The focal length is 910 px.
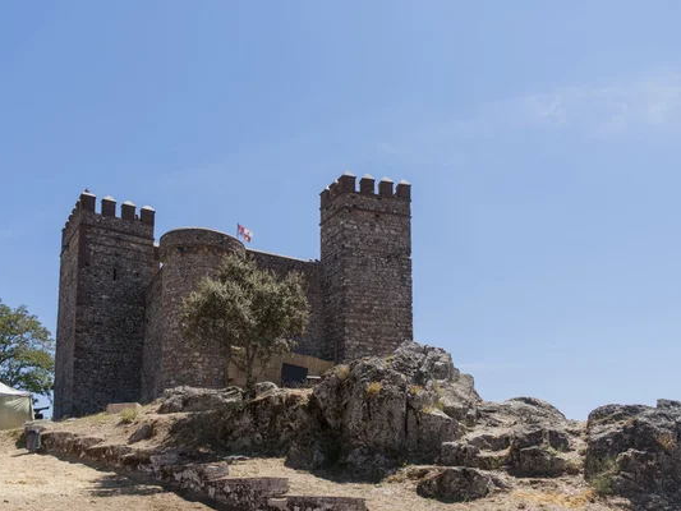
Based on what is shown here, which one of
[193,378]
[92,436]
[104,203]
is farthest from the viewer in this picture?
[104,203]

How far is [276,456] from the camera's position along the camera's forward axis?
20.4 meters

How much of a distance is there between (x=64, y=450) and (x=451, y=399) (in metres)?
10.1

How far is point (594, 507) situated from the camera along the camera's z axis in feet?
54.7

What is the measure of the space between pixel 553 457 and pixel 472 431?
3.05 metres

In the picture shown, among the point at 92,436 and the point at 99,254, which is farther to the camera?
the point at 99,254

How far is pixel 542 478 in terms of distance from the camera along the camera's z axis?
59.5ft

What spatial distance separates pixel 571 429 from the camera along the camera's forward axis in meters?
21.1

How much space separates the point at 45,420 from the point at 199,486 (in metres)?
11.4

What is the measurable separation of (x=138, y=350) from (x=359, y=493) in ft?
66.7

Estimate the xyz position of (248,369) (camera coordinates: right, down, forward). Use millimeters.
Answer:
(-2435, 3029, 24047)

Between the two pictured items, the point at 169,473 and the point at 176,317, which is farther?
the point at 176,317

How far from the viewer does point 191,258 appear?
32255mm

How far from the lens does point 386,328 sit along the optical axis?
34318 millimetres

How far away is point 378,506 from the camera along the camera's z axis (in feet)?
54.5

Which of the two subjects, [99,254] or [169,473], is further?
[99,254]

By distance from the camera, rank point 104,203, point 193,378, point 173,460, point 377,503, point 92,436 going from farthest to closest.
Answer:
point 104,203 → point 193,378 → point 92,436 → point 173,460 → point 377,503

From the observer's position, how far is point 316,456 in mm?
19950

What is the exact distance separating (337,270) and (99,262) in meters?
9.67

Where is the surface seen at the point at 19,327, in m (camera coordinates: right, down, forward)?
(-16.31, 3.67, 46.39)

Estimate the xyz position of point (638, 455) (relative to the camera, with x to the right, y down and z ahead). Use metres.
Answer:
(5.92, 3.98, 17.93)

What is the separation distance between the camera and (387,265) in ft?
115

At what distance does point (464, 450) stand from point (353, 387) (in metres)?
2.95
